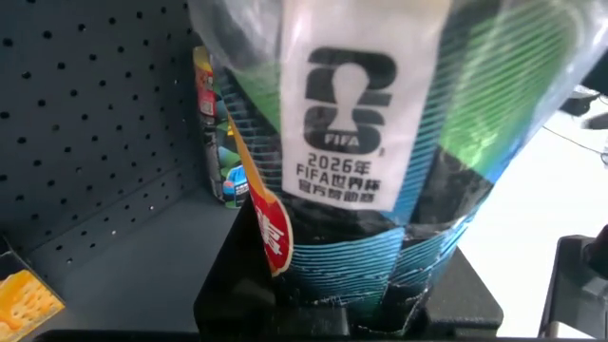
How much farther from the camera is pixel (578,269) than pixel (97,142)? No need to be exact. Pixel (578,269) is 211 millimetres farther back.
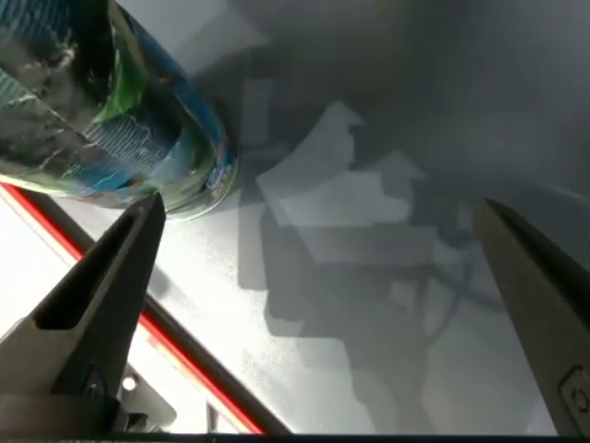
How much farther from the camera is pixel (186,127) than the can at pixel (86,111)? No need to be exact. Pixel (186,127) is 53 millimetres farther back.
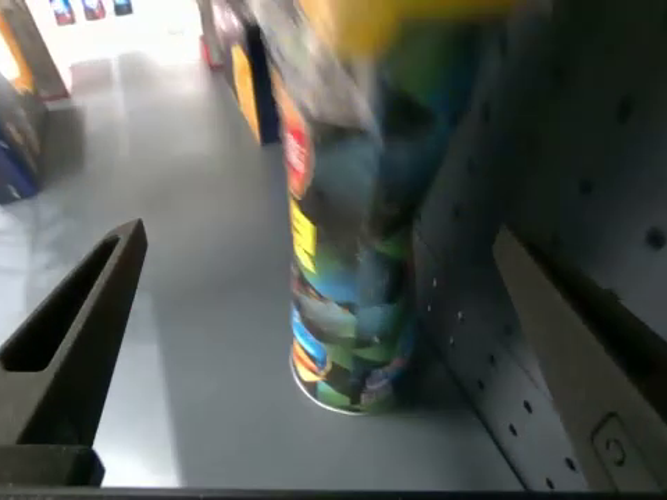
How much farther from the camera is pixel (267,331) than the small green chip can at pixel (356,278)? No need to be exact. Pixel (267,331) is 125 millimetres farther back.
